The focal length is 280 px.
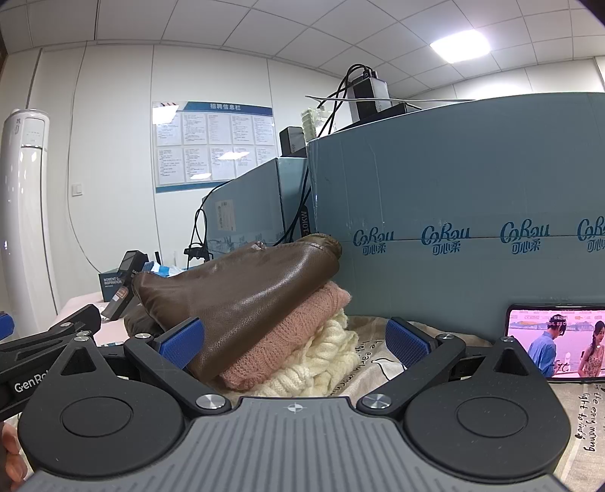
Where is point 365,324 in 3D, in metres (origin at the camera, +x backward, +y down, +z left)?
(-0.322, 0.087, -0.087)

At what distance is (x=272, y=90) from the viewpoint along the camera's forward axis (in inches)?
96.56

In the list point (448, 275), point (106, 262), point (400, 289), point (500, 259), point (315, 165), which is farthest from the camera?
point (106, 262)

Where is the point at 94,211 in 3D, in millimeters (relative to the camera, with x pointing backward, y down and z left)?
(-1601, -278, 1378)

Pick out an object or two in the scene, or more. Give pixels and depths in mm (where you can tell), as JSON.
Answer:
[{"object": "brown leather garment", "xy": [249, 298], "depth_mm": 219}, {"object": "pink knit", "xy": [291, 340], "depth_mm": 224}, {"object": "worktop", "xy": [382, 352]}, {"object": "cream cable knit", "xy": [324, 359]}, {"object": "phone", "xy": [556, 342]}]

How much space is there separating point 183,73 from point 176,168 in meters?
0.868

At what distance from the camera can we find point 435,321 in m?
0.266

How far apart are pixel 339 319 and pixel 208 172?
212.8 cm

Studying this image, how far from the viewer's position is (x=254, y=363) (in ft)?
0.663

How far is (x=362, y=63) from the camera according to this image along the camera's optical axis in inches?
103.64

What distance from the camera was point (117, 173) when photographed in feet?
5.546

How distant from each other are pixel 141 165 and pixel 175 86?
74.1cm

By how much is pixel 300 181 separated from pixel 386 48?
2.898 m

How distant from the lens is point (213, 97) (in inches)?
82.99

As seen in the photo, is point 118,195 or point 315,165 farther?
point 118,195

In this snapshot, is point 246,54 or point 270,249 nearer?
point 270,249

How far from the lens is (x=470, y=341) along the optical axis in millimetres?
233

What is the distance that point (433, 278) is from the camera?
0.265 m
